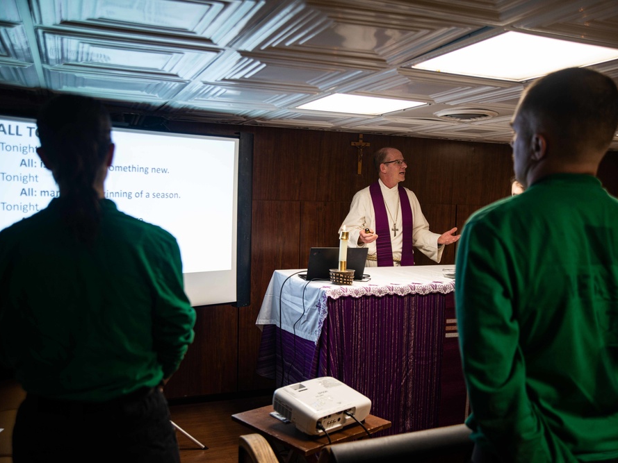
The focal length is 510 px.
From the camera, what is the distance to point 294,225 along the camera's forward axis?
15.1 ft

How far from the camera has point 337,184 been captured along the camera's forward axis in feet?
15.7

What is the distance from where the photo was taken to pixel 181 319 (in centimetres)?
127

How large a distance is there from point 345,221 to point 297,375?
1.52 metres

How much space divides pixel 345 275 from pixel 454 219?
8.70 ft

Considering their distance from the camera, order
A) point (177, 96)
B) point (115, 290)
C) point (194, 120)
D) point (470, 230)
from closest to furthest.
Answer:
point (470, 230) → point (115, 290) → point (177, 96) → point (194, 120)

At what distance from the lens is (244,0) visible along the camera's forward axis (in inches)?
65.0

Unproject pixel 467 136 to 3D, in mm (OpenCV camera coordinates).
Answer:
(1559, -937, 4979)

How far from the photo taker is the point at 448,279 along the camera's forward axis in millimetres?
3519

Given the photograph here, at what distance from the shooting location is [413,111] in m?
3.62

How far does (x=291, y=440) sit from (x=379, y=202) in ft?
9.31

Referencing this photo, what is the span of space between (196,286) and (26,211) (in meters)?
1.15

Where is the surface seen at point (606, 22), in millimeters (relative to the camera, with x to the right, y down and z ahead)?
(1047, -737, 1773)

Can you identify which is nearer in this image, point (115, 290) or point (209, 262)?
point (115, 290)

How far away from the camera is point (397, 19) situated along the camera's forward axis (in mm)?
1792

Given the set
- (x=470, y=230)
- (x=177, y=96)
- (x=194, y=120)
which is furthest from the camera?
(x=194, y=120)

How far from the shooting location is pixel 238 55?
7.53 ft

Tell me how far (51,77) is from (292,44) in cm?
153

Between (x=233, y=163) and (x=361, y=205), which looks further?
(x=361, y=205)

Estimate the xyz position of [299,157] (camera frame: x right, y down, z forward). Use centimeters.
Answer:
(-9, -67, 461)

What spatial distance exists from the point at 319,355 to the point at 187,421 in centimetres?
142

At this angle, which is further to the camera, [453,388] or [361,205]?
[361,205]

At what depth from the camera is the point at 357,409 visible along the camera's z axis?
2047mm
